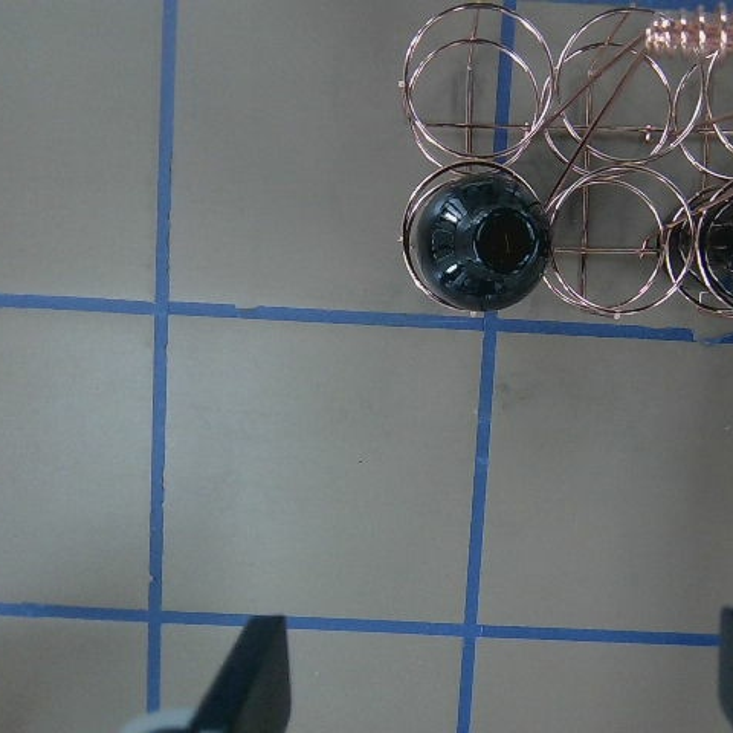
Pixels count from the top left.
Q: Tell me how to nudge the arm so it's aiming right at the basket at pixel [613, 199]. Use centimeters.
A: 10.8 cm to the right, then 14.7 cm up
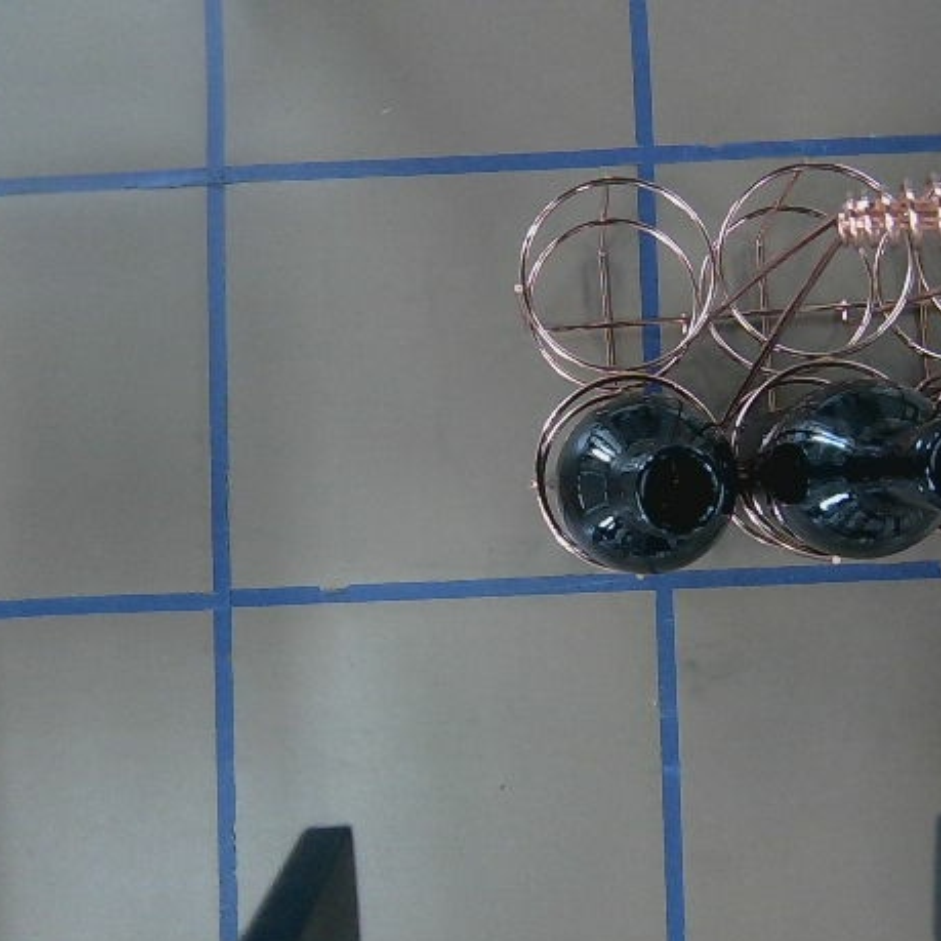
Q: Tell me how to nudge the arm so it's aiming right at the bottle mouths at pixel [679, 486]. Use centimeters.
A: 1.9 cm to the right, then 5.0 cm up
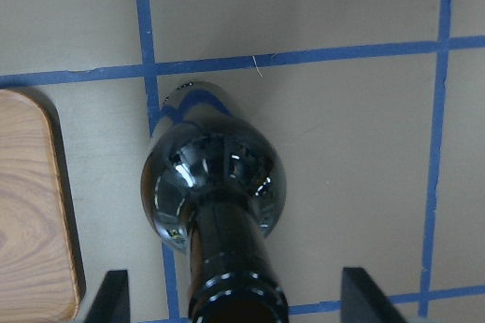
Q: Tell me how to nudge the arm so it's aiming right at the bottle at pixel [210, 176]. Use centimeters.
A: 0.8 cm to the left, then 3.4 cm up
